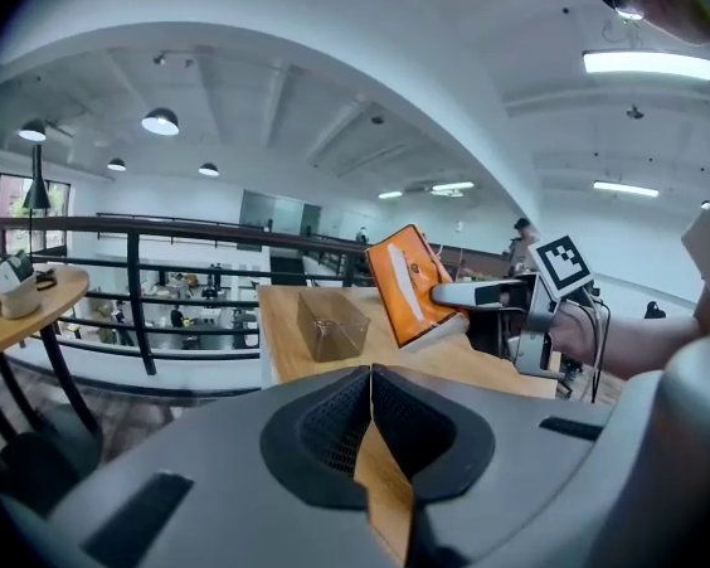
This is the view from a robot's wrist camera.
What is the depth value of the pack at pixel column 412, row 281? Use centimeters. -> approx. 23.3 centimeters
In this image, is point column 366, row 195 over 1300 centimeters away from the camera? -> no
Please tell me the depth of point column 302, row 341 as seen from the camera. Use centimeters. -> approx. 48.4 centimeters
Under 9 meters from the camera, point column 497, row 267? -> yes
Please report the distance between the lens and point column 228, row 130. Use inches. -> approx. 149.3 inches
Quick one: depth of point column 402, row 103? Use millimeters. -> approx. 1094 millimeters
